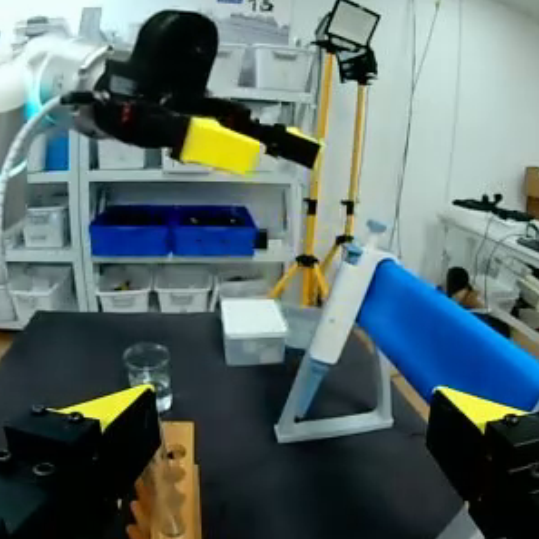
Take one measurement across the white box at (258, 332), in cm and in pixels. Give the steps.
True span ≈ 10.5 cm
Edge pixels: (224, 332), (287, 332)
Span in the image = 287 − 224 = 63 px
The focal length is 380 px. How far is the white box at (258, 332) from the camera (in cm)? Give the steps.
Depth = focal length × true span ÷ span in the image = 380 × 10.5 ÷ 63 = 63.3 cm
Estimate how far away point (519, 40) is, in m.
2.527
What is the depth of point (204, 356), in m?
0.645
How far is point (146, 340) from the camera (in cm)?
67.0
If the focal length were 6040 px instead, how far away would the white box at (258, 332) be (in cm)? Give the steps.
Depth = focal length × true span ÷ span in the image = 6040 × 10.5 ÷ 63 = 1006.7 cm
